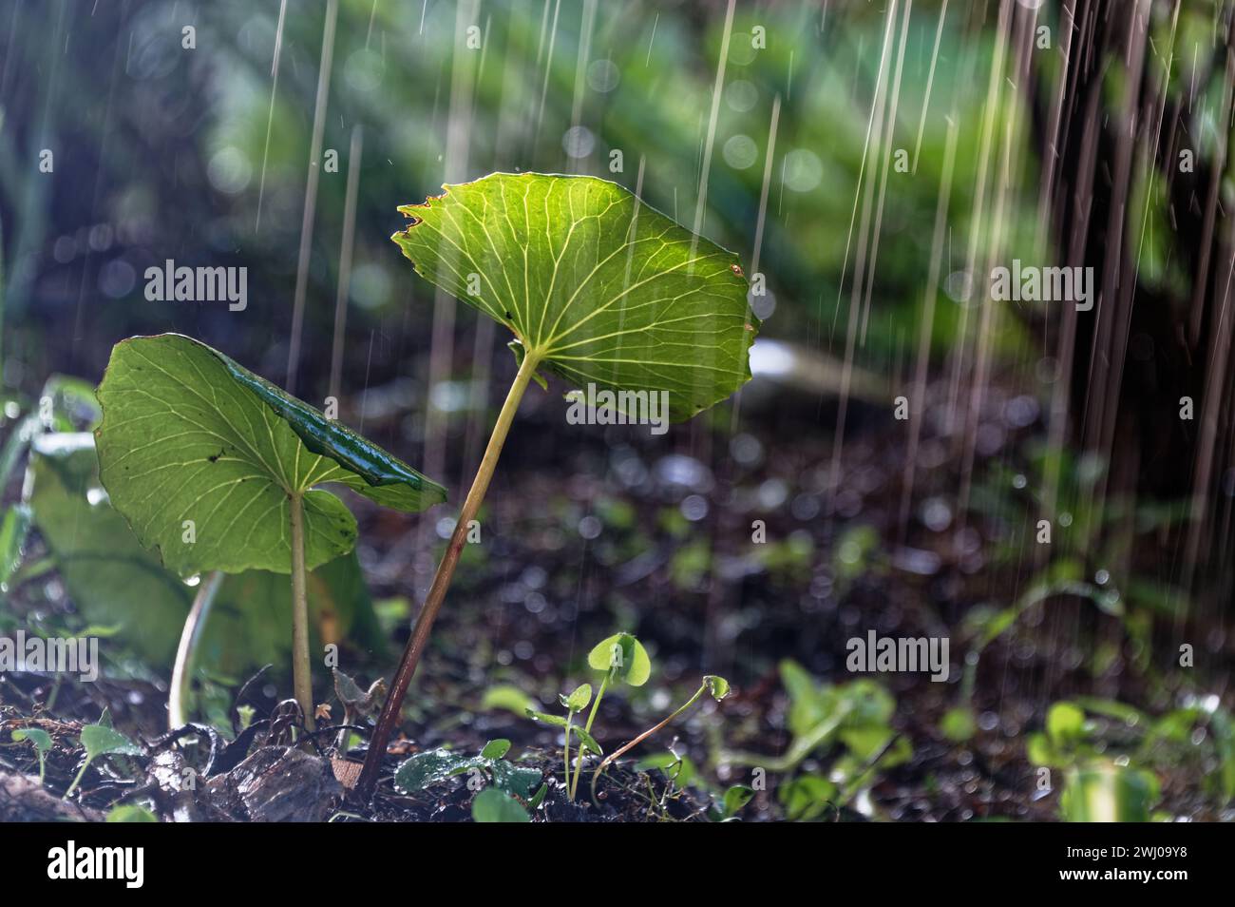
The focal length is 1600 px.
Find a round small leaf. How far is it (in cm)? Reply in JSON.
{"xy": [231, 462], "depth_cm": 47.9}
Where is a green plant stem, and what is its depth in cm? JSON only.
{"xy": [445, 577], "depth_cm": 46.7}
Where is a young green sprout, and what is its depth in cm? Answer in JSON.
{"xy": [575, 321], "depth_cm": 46.7}
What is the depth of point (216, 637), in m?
0.572
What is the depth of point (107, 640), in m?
0.573
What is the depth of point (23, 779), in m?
0.487
